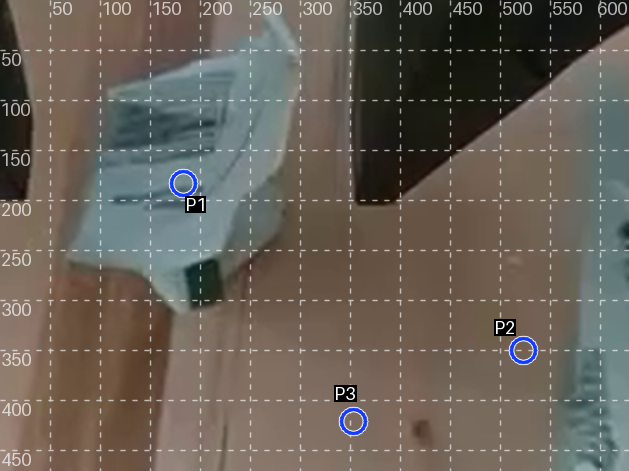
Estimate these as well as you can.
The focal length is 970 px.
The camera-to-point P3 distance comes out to 0.112 meters.
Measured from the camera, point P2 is 0.112 meters away.
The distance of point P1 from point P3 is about 0.034 meters.
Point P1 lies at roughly 0.104 meters from the camera.
